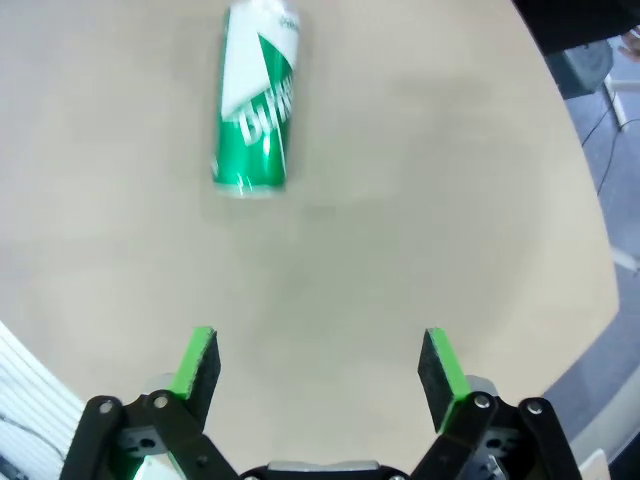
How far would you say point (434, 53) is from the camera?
0.861ft

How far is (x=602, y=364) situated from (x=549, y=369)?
2106 millimetres

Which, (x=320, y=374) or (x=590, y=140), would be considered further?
(x=590, y=140)

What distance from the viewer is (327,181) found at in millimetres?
280

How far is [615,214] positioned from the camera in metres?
1.417

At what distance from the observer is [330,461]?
375mm

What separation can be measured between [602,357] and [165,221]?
2.500 m

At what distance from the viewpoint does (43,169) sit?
0.233 m

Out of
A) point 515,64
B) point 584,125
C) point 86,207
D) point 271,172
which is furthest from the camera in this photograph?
point 584,125

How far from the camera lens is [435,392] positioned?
0.111 m

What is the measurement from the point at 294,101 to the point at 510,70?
205mm

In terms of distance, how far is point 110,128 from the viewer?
237 mm

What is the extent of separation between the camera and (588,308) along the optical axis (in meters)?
0.387

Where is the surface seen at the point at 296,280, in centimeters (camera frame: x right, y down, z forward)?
(-2.1, 2.7, 30.0)

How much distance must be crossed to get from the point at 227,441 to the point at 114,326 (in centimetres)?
17.1

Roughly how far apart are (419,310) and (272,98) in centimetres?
23.0

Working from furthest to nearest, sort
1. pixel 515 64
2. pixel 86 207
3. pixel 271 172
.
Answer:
pixel 515 64
pixel 86 207
pixel 271 172

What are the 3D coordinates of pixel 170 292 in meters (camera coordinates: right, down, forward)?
(-0.127, 0.038, 0.284)

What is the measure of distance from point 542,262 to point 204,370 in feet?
1.206

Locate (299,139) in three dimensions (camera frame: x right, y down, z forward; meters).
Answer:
(-0.017, -0.082, 0.267)

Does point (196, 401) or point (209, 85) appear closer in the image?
point (196, 401)

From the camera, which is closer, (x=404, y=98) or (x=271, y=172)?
(x=271, y=172)

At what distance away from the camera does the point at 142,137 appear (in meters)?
0.244
